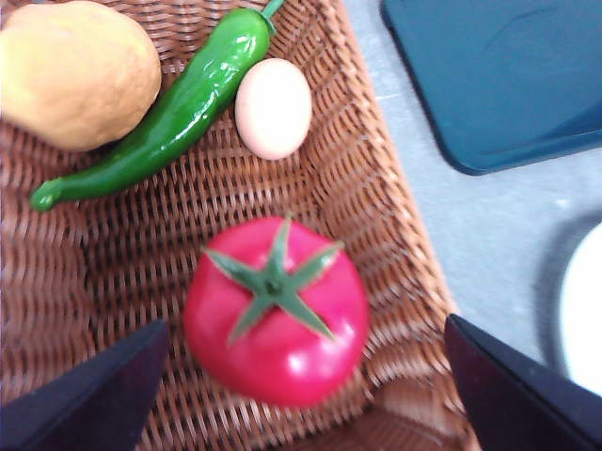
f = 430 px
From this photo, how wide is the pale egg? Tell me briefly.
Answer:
In reality, the pale egg is 4.3 cm wide.
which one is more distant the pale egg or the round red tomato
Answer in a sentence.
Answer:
Comparing the pale egg with the round red tomato, the object at greater depth is the pale egg.
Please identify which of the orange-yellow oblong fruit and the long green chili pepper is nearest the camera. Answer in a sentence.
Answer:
The orange-yellow oblong fruit and the long green chili pepper differ in depth, and the closer of them is the orange-yellow oblong fruit.
